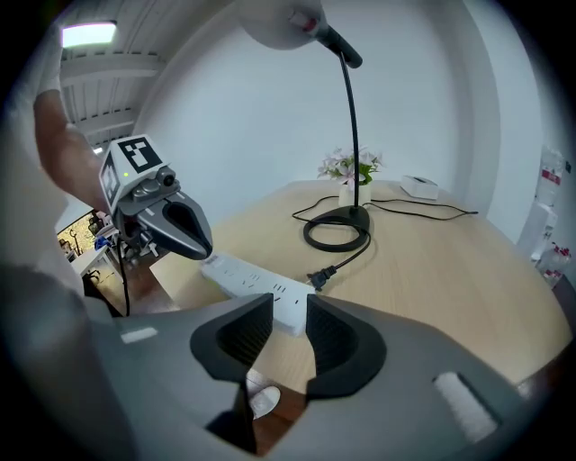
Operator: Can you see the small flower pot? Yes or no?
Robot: yes
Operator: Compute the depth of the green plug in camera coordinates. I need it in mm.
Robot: green plug not found
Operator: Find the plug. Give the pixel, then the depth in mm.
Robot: (321,278), 179 mm
